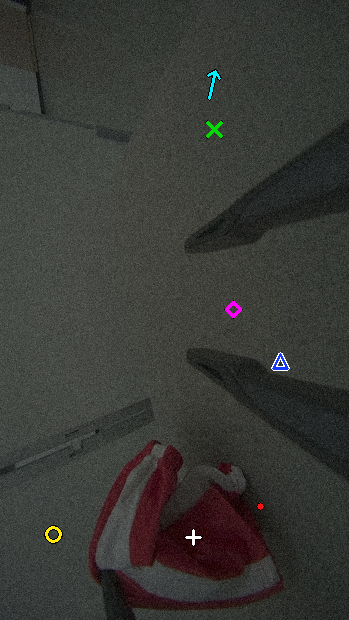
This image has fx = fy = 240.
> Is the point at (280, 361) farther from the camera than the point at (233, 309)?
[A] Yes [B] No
[B] No
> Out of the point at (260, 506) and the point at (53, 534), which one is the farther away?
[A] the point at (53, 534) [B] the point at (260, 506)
[A] the point at (53, 534)
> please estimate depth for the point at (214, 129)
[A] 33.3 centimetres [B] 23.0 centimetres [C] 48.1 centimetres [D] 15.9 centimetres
[B] 23.0 centimetres
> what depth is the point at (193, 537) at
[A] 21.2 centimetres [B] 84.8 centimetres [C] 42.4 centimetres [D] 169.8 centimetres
[A] 21.2 centimetres
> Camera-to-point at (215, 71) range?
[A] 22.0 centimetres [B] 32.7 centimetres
[A] 22.0 centimetres
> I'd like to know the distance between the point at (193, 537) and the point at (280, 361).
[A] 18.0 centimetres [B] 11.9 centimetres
[A] 18.0 centimetres
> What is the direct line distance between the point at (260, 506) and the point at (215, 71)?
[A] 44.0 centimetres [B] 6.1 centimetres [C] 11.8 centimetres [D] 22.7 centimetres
[A] 44.0 centimetres
